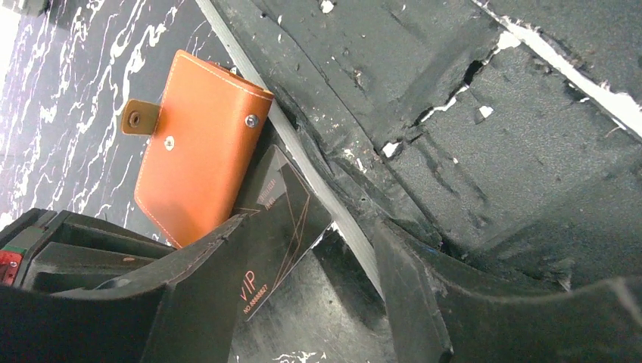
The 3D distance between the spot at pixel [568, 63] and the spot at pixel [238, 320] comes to 18.6 centimetres.
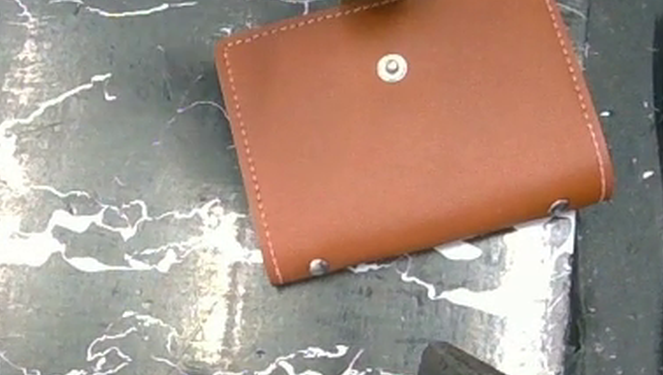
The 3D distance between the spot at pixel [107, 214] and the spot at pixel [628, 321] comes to 17.0 centimetres.
